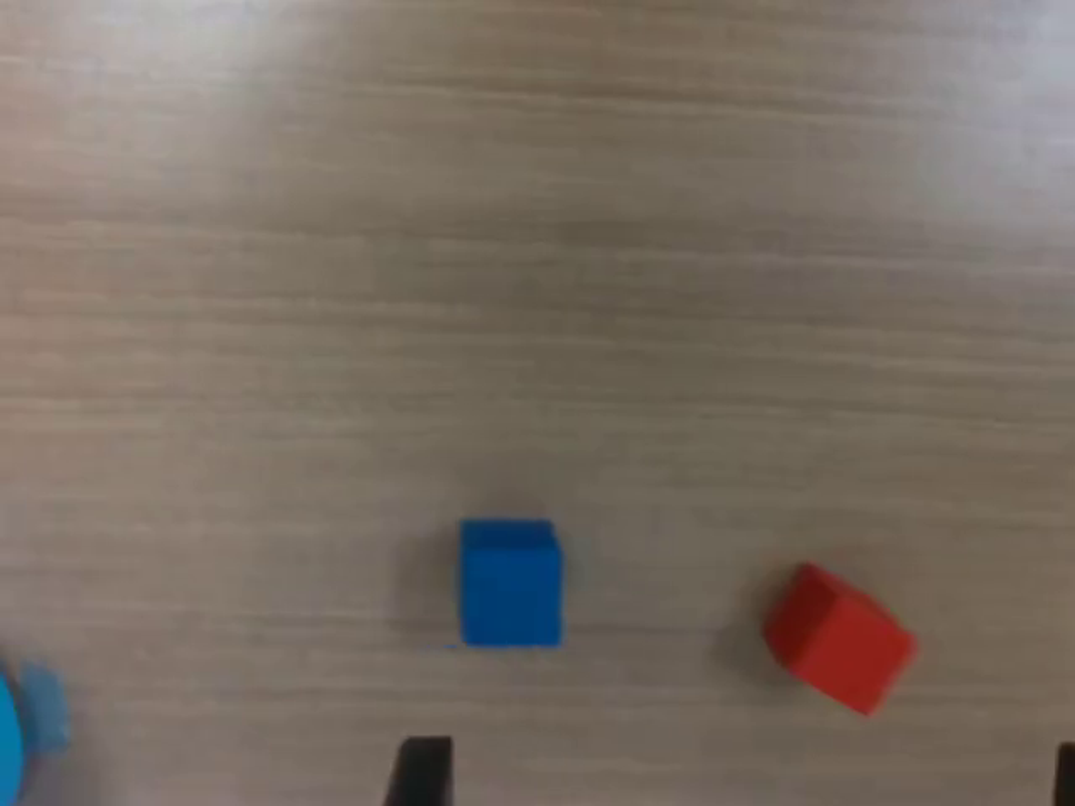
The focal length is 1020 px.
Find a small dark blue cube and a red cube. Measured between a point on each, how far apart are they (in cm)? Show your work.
Small dark blue cube: pixel (509, 558), depth ≈ 25.7 cm
Red cube: pixel (830, 633), depth ≈ 26.7 cm
Offset in the image plane ≈ 8.5 cm
Depth offset = 26.7 − 25.7 = 1.0 cm
Distance = √(offset in the image plane² + depth offset²) = √(8.5² + 1.0²) = 8.6 cm
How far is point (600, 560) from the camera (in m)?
0.28
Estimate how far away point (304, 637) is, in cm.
28.3
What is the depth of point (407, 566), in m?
0.28
